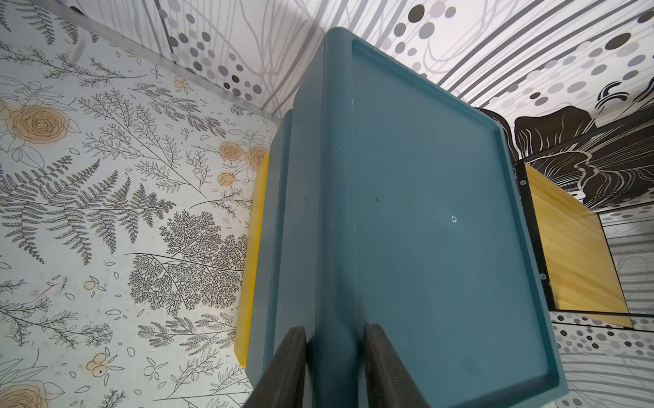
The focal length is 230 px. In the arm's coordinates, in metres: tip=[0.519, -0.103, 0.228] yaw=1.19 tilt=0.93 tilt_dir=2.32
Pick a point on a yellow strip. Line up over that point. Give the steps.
Yellow strip: pixel (244, 319)
Spot straight below the gripper: (331, 334)
Gap right in the image: about -0.005 m
Gap up in the image: about -0.006 m, after correcting for the viewing angle (in raw pixels, the point is above the landing spot)
Image right, in the arm's axes = (cos(yaw), sin(yaw)) = (cos(1.19), sin(1.19)) = (0.372, 0.928)
Image up, in the arm's axes = (-sin(yaw), cos(yaw)) = (-0.928, 0.372)
Move = gap right * image right + gap up * image up = -0.005 * (0.372, 0.928) + (-0.006) * (-0.928, 0.372) = (0.004, -0.007) m
Target = tip + move = (0.519, -0.103) + (0.004, -0.007) = (0.523, -0.110) m
Length of the move = sqrt(0.004^2 + (-0.007)^2) = 0.008 m
Lined up before moving (within 0.02 m)? 0.008 < 0.02, so yes
